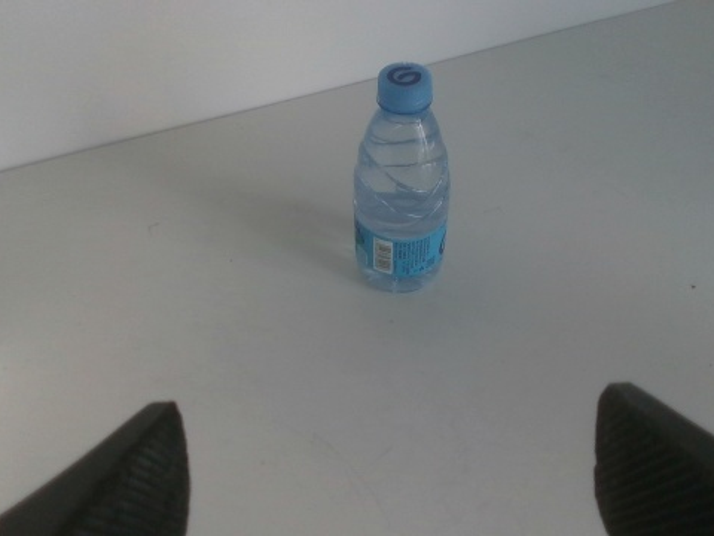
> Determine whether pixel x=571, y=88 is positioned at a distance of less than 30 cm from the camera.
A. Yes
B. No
B
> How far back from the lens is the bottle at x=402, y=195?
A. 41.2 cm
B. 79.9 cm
A
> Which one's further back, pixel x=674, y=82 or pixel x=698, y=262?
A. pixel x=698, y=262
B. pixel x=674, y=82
B
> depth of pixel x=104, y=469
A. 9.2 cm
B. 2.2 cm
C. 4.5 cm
A
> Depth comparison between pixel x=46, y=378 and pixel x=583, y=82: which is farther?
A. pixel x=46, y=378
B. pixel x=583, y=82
B
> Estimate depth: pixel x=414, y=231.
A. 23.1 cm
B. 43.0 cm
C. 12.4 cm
B
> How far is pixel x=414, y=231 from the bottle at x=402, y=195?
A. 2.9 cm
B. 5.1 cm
A
